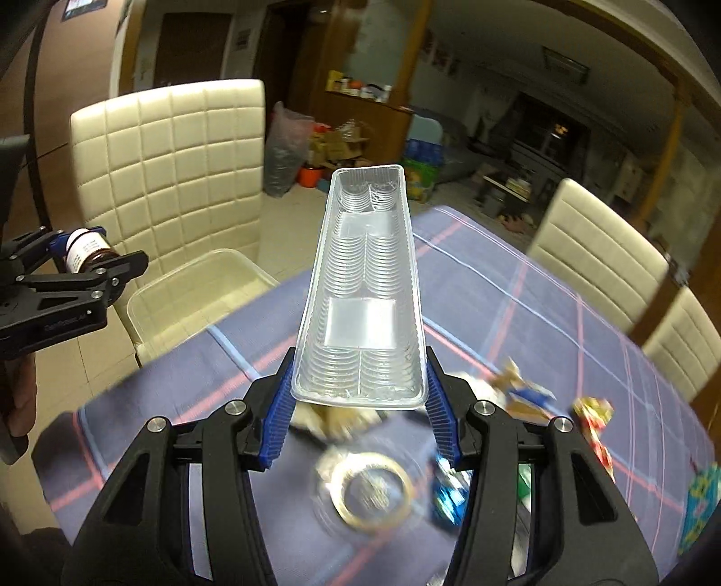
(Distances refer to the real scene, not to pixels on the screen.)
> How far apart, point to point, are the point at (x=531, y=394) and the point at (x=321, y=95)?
273.7 cm
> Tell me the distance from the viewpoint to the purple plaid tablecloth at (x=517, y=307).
36.7 cm
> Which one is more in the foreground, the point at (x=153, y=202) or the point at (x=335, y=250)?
The point at (x=335, y=250)
